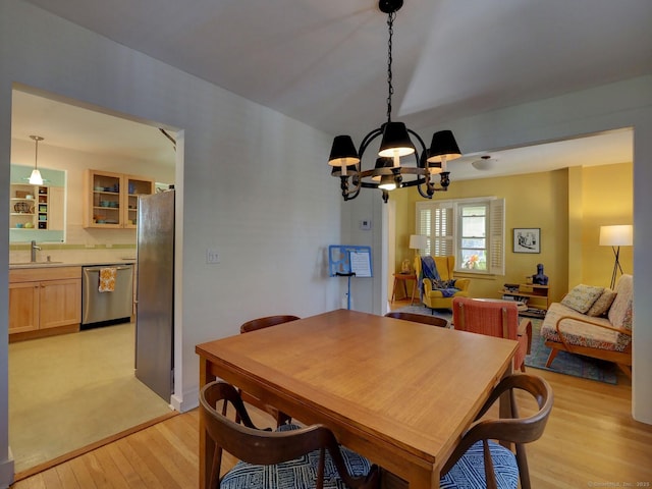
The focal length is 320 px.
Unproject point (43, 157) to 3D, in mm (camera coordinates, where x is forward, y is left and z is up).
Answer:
(4250, 3806, 1173)

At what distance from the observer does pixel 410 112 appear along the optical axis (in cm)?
298

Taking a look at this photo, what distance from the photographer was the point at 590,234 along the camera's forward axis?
517cm

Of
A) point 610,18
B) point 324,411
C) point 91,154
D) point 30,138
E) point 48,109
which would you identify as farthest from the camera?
point 91,154

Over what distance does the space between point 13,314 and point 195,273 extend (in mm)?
2905

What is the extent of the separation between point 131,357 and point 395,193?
559 cm

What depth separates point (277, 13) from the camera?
1741 millimetres

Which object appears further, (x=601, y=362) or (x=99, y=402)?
(x=601, y=362)

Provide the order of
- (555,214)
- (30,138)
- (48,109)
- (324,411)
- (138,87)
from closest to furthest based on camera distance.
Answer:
1. (324,411)
2. (138,87)
3. (48,109)
4. (30,138)
5. (555,214)

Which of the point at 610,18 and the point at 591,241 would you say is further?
the point at 591,241

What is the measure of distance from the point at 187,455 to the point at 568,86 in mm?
3719

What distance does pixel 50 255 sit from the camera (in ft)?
14.4

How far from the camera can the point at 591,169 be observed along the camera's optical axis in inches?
203

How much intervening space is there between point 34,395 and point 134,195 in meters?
3.33

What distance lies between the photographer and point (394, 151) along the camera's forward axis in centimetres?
148

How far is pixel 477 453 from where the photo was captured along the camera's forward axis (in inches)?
48.2

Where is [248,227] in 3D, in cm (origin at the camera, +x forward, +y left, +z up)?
(283, 70, 15)

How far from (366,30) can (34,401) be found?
11.7 ft

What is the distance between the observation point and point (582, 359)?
3.46m

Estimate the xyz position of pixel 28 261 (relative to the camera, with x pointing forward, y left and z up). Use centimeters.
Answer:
(423, 399, -23)

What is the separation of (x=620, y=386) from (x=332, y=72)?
367 cm

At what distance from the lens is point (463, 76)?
2.35 metres
